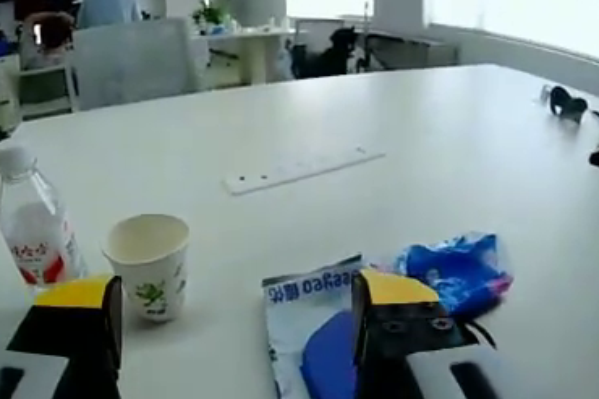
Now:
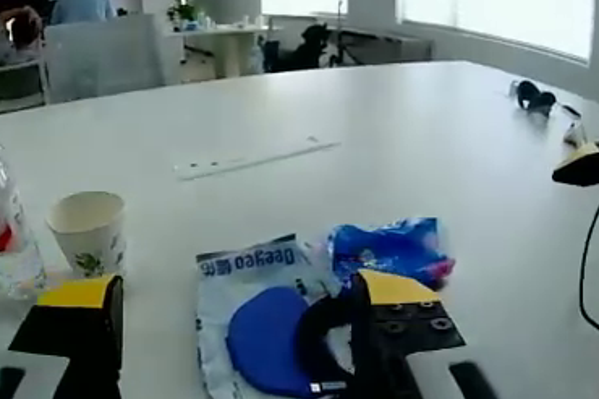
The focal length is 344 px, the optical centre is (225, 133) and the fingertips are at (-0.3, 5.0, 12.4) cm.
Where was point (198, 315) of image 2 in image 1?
[271, 345]
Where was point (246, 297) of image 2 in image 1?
[318, 323]
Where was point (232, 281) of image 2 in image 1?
[301, 306]
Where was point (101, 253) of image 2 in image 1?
[163, 283]
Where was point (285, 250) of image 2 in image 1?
[353, 272]
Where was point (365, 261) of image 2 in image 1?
[430, 281]
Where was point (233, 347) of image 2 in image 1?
[309, 376]
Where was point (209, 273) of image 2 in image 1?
[277, 298]
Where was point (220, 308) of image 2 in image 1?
[293, 336]
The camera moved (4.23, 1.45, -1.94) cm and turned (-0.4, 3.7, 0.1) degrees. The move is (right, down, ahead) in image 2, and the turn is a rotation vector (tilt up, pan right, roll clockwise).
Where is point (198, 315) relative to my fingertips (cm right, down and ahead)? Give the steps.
In image 1: (271, 345)
Lens distortion: too large to triangulate
Depth by eye ≈ 25.6 cm
Right of the camera ≈ -2.2 cm
Down from the camera ≈ 15.0 cm
Offset = (right, down, depth) − fingertips = (-2.2, 15.0, 25.6) − (-0.3, 5.0, 12.4) = (-1.9, 10.0, 13.2) cm
Between the fingers? no
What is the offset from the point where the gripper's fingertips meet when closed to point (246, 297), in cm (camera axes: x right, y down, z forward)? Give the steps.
In image 1: (318, 323)
Lens distortion: too large to triangulate
Depth by eye ≈ 27.5 cm
Right of the camera ≈ 1.9 cm
Down from the camera ≈ 14.2 cm
Offset = (right, down, depth) − fingertips = (1.9, 14.2, 27.5) − (-0.3, 5.0, 12.4) = (2.2, 9.2, 15.1) cm
Between the fingers? no
